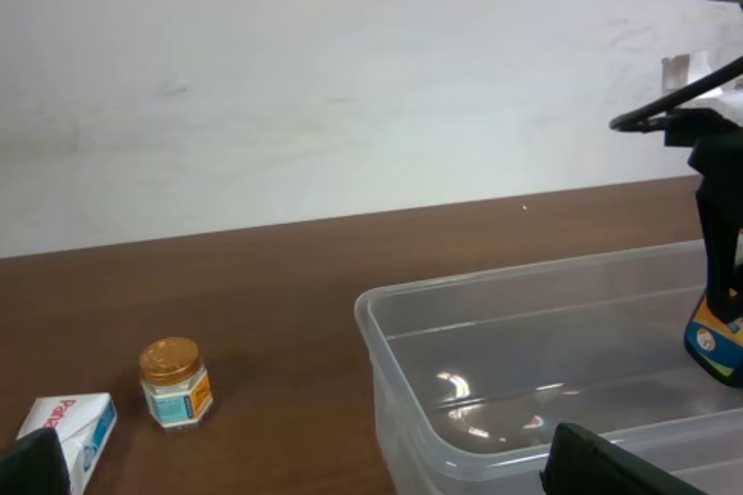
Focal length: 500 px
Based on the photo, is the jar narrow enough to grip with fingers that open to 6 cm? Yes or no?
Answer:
yes
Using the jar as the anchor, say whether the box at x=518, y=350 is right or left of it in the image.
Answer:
right
